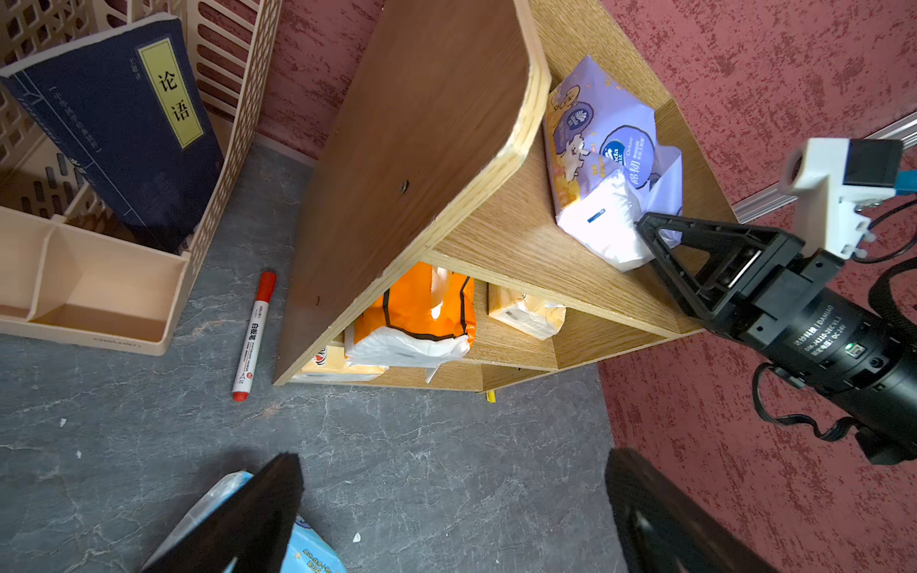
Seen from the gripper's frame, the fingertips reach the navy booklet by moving 28.5 cm left, 7.8 cm up and 24.3 cm forward.
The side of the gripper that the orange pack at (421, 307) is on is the left.
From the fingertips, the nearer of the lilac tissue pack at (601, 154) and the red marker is the lilac tissue pack.
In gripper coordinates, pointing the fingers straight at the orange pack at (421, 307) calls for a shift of 2.5 cm left and 3.7 cm down.
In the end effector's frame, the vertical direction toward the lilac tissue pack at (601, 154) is up.
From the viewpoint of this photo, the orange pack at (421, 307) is 24.4 cm away.
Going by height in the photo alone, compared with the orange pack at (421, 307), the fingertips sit lower.
